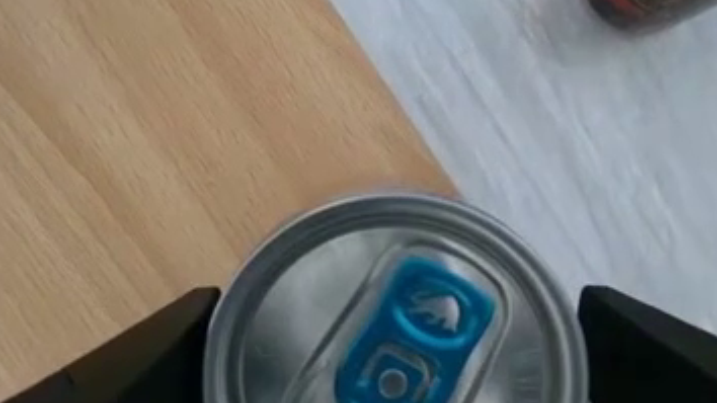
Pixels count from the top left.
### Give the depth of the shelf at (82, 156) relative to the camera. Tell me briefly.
It's 0.222 meters away.

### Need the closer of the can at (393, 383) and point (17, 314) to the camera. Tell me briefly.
The can at (393, 383), I think.

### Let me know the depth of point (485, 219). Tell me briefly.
About 0.089 meters from the camera.

